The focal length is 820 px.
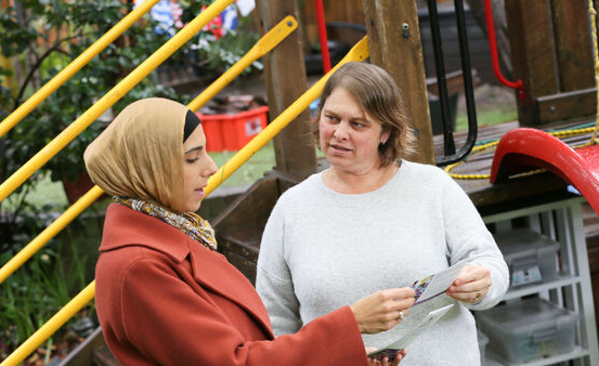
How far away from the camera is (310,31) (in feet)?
47.4

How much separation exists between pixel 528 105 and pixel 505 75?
4832 millimetres

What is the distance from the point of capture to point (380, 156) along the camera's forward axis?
231 cm

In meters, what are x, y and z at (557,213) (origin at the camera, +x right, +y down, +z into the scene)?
(1.19, 0.14, 3.77)

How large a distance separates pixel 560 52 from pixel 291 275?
3195mm

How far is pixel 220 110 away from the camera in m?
8.65

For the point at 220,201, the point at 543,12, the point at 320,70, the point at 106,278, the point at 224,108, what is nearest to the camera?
the point at 106,278

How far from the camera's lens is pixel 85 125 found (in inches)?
120

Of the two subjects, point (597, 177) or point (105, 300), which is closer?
point (105, 300)

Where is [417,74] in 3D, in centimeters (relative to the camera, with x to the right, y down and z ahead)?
(43, -39, 296)

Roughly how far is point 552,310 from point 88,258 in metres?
3.17

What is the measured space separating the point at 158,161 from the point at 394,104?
3.05 ft

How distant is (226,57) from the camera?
17.2ft

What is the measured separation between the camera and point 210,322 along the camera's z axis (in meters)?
1.49

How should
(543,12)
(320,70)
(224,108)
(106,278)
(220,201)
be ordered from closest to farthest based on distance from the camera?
1. (106,278)
2. (543,12)
3. (220,201)
4. (224,108)
5. (320,70)

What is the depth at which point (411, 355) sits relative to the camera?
221cm

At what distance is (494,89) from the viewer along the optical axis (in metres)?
11.7

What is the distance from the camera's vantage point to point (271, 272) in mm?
2325

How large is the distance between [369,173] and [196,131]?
831 mm

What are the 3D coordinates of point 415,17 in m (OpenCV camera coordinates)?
(0.41, -0.59, 2.91)

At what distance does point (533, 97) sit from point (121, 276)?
384 centimetres

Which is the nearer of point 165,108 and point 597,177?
point 165,108

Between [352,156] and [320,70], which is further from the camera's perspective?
[320,70]
